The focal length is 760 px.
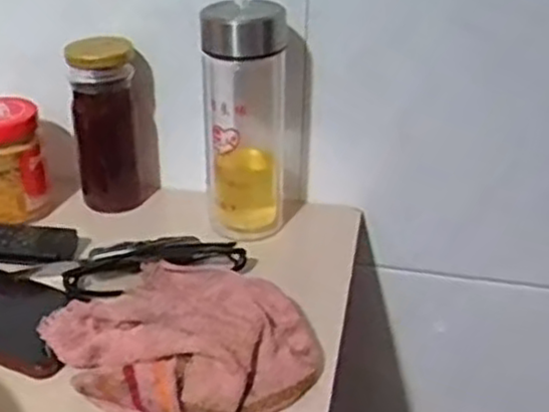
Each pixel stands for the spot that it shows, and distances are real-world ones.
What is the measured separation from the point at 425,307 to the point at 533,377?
0.457 ft

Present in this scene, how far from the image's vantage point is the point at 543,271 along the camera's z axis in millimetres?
713

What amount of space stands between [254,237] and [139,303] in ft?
0.515

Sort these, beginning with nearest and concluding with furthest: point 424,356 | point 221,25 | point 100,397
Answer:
point 100,397, point 221,25, point 424,356

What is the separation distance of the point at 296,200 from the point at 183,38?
180 mm

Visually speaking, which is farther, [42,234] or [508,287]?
[508,287]

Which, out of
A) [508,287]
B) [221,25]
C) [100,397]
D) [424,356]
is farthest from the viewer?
[424,356]

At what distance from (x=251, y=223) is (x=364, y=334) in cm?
20.6

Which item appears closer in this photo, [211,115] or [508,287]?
[211,115]

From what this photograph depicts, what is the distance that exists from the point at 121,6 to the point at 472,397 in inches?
20.92

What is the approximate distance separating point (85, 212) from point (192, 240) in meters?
0.126

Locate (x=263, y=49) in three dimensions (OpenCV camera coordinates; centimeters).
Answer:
(-0.8, -11.8, 57.1)

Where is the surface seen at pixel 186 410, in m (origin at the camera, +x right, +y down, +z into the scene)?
(-0.051, 0.119, 0.438)

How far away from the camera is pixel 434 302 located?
744 mm

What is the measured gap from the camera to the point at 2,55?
0.708 meters

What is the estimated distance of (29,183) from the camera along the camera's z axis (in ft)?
2.090

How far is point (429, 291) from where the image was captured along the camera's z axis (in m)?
0.736

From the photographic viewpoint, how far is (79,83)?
620 millimetres

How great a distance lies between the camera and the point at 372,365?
80.1cm

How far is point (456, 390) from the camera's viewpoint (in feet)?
2.657

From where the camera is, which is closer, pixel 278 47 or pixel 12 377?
pixel 12 377

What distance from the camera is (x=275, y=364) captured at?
0.475 metres

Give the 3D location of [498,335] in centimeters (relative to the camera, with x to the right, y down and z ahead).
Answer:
(21.9, 12.7, 75.9)
